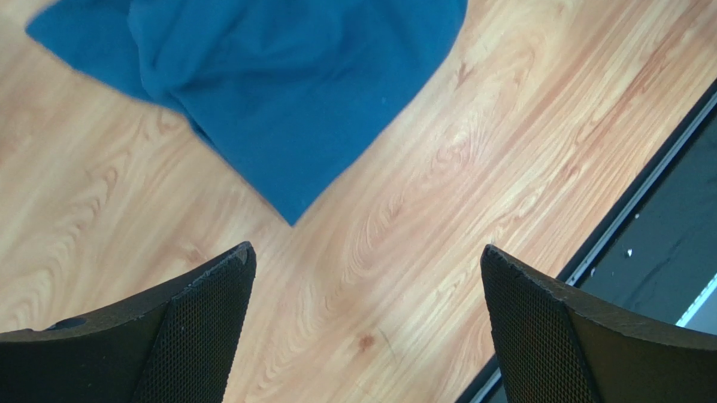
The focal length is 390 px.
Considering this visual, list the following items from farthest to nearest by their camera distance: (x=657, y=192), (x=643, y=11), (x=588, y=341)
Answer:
(x=657, y=192) > (x=643, y=11) > (x=588, y=341)

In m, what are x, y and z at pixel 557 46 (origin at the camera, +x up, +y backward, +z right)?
(0.143, -0.353, 0.183)

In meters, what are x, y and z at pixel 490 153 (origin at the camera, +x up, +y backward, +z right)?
(0.045, -0.358, 0.123)

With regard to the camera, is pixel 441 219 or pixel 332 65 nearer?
pixel 332 65

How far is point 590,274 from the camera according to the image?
1.268ft

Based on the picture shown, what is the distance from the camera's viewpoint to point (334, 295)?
35.8 centimetres

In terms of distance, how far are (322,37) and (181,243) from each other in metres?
0.213

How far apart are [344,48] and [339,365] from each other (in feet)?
0.946

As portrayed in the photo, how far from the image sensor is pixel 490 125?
355 mm

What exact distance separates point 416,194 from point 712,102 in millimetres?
318

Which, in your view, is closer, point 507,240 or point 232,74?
point 232,74

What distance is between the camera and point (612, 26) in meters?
0.356

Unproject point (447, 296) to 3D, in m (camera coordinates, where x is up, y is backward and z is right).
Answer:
(-0.092, -0.371, 0.085)

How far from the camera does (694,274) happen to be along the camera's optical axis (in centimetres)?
39.5

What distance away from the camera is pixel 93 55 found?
12.17 inches

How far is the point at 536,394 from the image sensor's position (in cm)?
9.7

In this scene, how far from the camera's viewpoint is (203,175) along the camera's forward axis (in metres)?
0.332

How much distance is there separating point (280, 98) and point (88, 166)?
166 millimetres

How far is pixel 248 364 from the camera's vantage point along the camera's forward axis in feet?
1.171

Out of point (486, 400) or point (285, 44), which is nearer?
point (285, 44)

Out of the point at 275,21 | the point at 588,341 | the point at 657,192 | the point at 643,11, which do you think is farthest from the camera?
the point at 657,192

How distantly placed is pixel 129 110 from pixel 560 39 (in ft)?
1.252

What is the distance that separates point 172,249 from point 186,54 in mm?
163
